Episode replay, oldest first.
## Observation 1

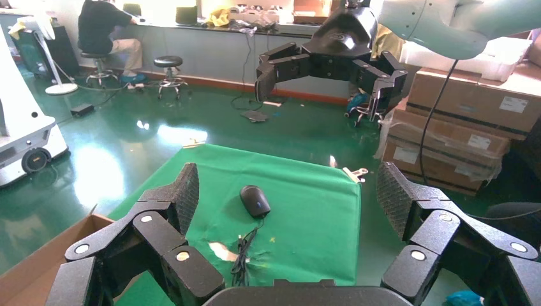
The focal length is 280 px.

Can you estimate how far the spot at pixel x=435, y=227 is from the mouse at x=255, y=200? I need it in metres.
Somewhere around 0.61 m.
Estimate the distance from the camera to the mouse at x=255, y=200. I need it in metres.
I'd say 0.70 m.
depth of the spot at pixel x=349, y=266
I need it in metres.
0.58 m or so.
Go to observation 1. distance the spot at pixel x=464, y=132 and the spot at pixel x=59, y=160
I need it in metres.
It's about 2.97 m.
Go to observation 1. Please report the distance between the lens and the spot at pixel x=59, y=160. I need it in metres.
Maybe 2.20 m.
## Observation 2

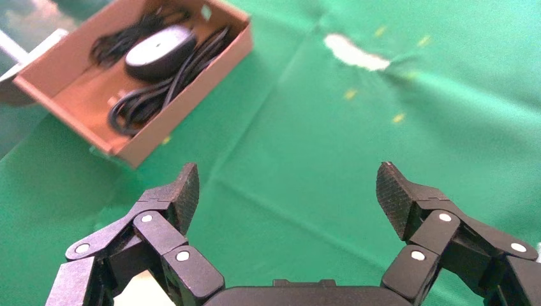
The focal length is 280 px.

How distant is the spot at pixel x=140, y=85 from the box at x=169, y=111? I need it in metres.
About 0.09 m apart.
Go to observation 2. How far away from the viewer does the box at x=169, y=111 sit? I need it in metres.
It's 0.33 m away.
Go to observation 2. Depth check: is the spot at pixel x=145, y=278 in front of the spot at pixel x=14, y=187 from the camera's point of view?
Yes
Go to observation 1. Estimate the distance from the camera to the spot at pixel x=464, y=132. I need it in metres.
Depth: 1.76 m.
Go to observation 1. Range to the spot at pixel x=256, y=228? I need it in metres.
I'd say 0.65 m.
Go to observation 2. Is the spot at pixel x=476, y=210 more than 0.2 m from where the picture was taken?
Yes
